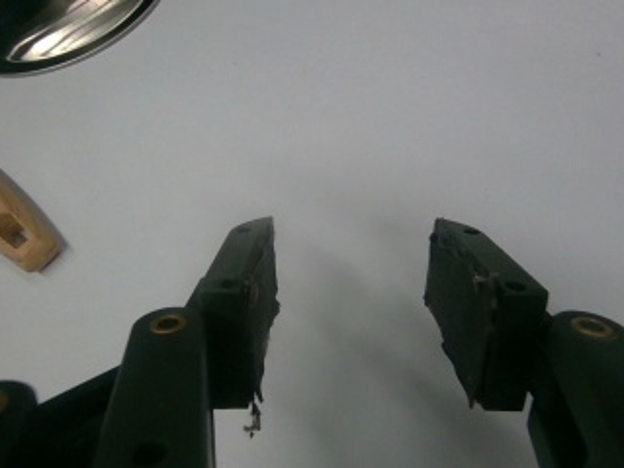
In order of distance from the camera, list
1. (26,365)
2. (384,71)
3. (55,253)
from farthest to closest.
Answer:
(384,71) > (55,253) > (26,365)

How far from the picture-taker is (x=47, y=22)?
10.64 inches

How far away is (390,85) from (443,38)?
0.135ft

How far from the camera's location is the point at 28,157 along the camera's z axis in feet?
0.711

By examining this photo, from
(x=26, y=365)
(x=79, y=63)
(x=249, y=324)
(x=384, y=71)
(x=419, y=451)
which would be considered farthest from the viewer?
(x=79, y=63)

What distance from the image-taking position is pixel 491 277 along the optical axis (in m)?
0.074

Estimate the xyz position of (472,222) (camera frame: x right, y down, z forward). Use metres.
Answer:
(0.061, -0.004, 0.161)

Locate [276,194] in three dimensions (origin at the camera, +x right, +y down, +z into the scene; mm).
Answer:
(-15, -17, 181)

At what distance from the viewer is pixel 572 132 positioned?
17.4 cm

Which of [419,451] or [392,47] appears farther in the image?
[392,47]

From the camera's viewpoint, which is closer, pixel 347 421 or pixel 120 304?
pixel 347 421

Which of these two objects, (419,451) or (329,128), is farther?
(329,128)

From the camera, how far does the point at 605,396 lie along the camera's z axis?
5.5cm

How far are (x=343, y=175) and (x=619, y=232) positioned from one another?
0.340 feet

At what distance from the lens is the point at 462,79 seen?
0.198 metres

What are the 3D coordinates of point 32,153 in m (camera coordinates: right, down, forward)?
(-0.145, -0.042, 0.218)

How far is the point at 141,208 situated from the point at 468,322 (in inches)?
6.05

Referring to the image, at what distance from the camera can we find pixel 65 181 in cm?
20.4

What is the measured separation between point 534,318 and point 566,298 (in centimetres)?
8.7

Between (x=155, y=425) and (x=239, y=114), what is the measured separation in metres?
0.178

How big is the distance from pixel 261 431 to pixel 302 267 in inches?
2.31

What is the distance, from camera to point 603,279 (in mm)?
144

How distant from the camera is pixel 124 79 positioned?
0.776 feet
